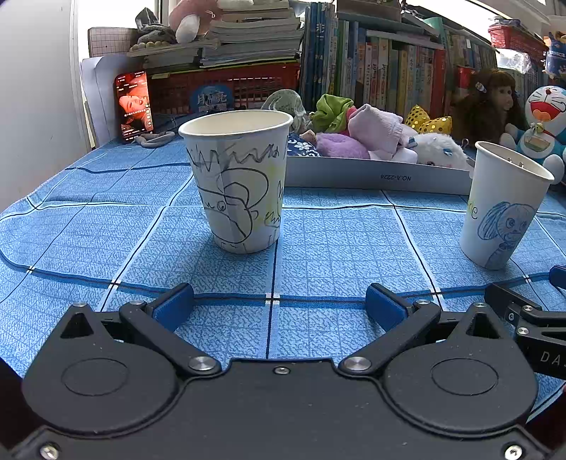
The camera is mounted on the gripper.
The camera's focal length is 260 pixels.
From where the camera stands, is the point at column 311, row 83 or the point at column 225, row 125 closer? the point at column 225, row 125
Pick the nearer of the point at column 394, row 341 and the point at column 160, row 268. the point at column 394, row 341
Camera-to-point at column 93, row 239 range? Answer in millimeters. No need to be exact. 195 millimeters
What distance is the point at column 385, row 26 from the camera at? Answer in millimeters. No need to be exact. 459 millimeters
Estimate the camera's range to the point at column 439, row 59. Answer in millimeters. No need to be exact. 470 millimeters
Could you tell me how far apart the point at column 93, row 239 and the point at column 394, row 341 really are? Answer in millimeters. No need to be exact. 241 millimeters
